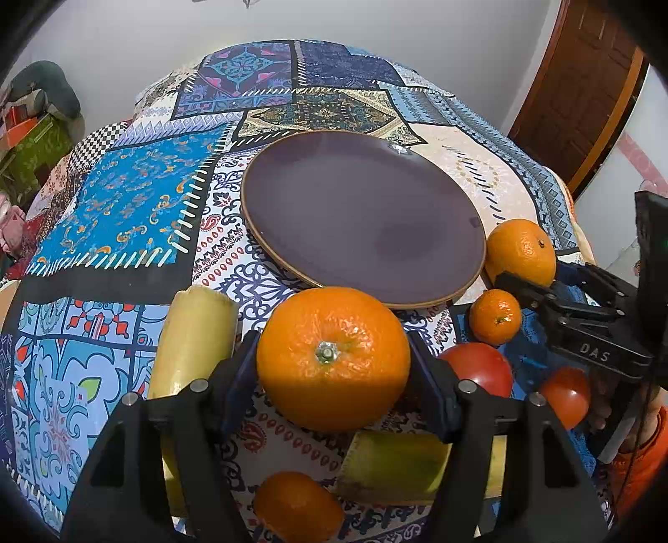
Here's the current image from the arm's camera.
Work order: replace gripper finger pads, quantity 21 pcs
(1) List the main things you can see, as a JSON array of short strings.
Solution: ["dark round plate", "orange fruits", "red tomato-like fruits", "pale yellow-green cylindrical pieces", "patchwork-patterned cloth", "black gripper jaws", "second black gripper", "brown door"]
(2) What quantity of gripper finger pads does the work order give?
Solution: 21 pcs
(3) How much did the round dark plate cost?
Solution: Can't tell from the photo.
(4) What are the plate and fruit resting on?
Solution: They are on a surface covered with a colourful patchwork-patterned cloth.
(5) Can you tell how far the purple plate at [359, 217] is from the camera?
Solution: ~7.4 inches
